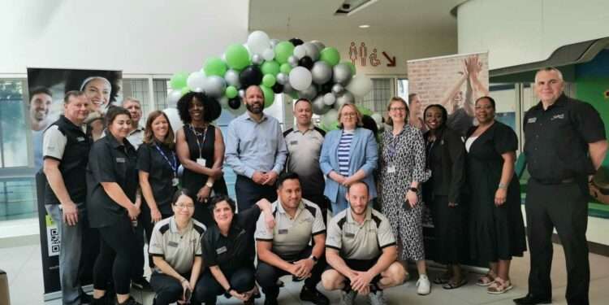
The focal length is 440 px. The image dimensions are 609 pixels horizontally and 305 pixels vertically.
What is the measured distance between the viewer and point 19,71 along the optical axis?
215 inches

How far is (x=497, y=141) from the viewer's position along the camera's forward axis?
3164 millimetres

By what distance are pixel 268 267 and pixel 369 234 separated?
698 millimetres

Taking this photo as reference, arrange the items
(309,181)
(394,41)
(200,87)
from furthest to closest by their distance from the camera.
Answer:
(394,41), (200,87), (309,181)

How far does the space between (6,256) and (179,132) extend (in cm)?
317

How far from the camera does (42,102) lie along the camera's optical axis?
3863 millimetres

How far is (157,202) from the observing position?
3.17 metres

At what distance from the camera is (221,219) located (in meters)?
2.84

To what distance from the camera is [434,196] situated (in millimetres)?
3414

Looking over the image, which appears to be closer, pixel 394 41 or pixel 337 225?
pixel 337 225

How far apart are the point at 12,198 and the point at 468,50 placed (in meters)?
7.75

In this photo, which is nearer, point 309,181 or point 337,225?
point 337,225

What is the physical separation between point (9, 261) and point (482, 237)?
15.5ft

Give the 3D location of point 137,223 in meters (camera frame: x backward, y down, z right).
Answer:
(-3.39, 0.54, -1.29)

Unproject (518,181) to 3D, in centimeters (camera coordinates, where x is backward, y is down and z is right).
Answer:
(-331, 22, 161)

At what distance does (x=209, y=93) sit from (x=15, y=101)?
3.50 m

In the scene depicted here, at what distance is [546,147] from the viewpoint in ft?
8.90

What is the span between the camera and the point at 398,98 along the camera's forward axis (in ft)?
10.9

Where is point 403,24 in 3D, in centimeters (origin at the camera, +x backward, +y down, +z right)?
(-674, -195, 151)

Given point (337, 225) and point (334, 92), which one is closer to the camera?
point (337, 225)

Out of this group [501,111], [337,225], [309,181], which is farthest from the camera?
[501,111]

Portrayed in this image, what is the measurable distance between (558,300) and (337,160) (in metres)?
1.81

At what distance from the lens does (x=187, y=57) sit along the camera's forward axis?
6164 millimetres
